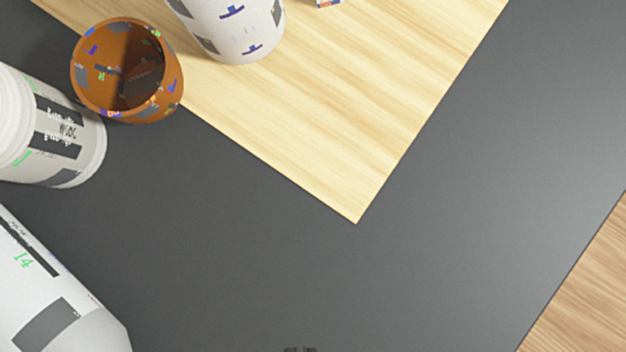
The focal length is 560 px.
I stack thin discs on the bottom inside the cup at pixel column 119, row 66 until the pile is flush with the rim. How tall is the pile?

Approx. 0.054m

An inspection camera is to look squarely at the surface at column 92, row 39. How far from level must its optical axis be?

Approx. 2 degrees

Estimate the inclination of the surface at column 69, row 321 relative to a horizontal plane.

Approx. 46 degrees

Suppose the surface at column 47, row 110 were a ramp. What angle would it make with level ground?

Approx. 90 degrees

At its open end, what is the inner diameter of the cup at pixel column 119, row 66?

Approx. 0.057m

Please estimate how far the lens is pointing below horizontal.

Approx. 83 degrees

